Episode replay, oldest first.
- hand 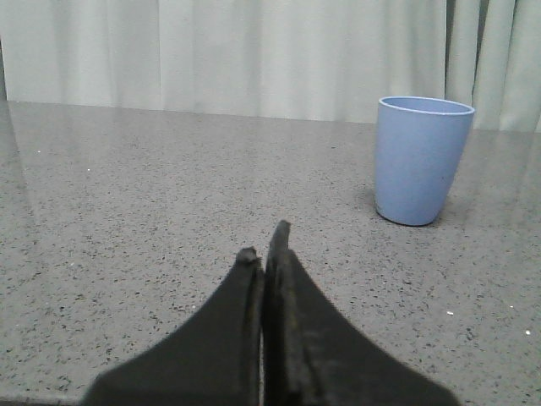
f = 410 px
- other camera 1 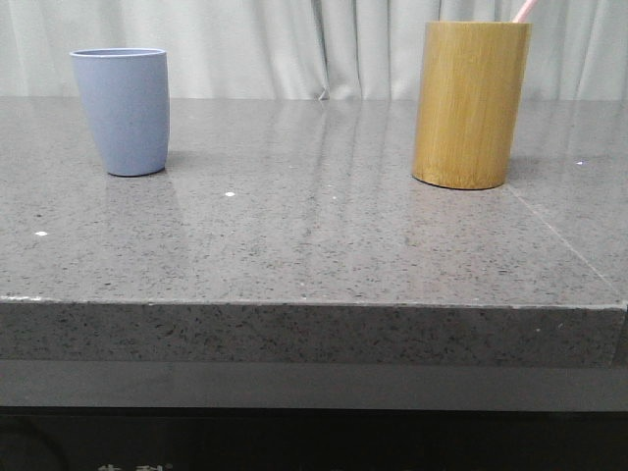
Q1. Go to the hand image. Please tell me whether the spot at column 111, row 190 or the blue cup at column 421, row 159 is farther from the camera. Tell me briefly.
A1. the spot at column 111, row 190

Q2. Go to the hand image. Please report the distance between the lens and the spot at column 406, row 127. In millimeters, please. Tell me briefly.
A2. Roughly 335 mm.

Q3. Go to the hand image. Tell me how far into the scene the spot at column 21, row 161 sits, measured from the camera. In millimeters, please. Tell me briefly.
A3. 480 mm or so.

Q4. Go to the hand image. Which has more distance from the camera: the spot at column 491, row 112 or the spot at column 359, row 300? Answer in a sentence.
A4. The farther one is the spot at column 491, row 112.

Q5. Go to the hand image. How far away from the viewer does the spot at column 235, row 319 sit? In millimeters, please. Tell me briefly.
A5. 76 mm.

